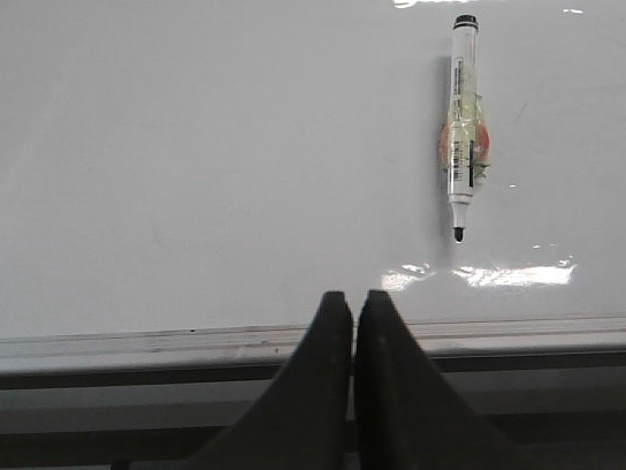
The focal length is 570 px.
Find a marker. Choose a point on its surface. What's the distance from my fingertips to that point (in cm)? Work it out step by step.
Where the fingertips would meet: at (353, 332), depth ≈ 11.6 cm
Marker: at (467, 138), depth ≈ 33.1 cm
Forward = object depth - fingertip depth = 33.1 - 11.6 = 21.5 cm
Right of the fingertips ≈ 6.6 cm
Down from the fingertips ≈ -5.2 cm
Distance = √(forward² + right² + down²) = √(21.5² + 6.6² + (-5.2)²) = 23.1 cm
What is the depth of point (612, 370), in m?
0.33
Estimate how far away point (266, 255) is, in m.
0.34
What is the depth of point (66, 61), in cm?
36.7
